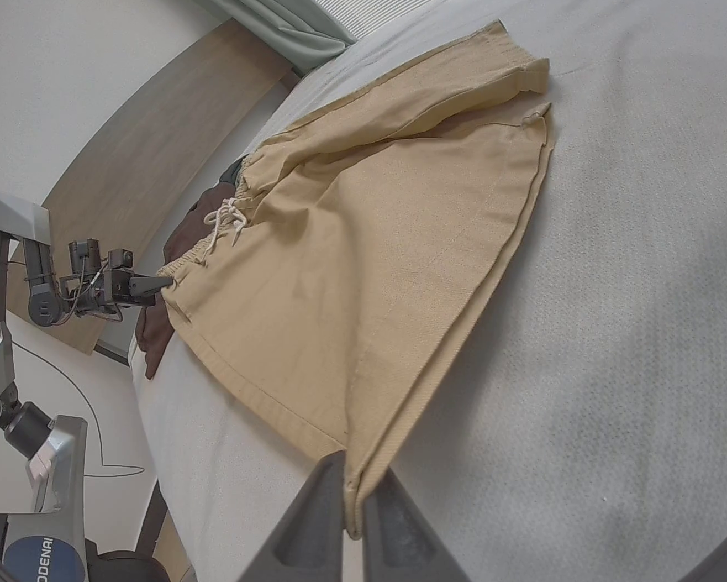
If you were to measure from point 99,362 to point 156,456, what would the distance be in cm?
77.6

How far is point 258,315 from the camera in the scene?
0.213 m

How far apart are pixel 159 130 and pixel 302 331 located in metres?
1.124

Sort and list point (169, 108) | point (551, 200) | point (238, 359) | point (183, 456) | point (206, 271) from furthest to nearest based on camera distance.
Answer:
point (169, 108), point (206, 271), point (183, 456), point (238, 359), point (551, 200)

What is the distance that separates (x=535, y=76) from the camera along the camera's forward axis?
154 millimetres

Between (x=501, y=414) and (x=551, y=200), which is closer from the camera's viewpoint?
(x=501, y=414)

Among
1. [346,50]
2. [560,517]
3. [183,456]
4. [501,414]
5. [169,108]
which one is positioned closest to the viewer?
[560,517]

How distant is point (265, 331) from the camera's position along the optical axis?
19.7 cm

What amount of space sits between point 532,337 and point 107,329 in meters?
1.126

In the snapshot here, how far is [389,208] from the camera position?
163 millimetres

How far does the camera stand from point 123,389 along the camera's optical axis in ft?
2.585

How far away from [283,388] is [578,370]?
14.5cm

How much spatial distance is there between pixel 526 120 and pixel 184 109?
1.208 metres

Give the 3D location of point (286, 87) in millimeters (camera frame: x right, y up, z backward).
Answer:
(-349, 966, -1164)

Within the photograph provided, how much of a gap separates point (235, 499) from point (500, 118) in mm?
317

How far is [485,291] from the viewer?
109 millimetres

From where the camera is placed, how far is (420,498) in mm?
98

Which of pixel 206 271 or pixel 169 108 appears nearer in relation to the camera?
pixel 206 271

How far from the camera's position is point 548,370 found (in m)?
0.096

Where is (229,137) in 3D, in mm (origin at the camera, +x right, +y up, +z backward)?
(-528, 619, -1003)

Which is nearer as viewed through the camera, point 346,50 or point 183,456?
point 183,456

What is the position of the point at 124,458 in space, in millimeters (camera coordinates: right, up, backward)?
(-900, -624, -761)

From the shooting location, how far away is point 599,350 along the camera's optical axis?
0.086 meters
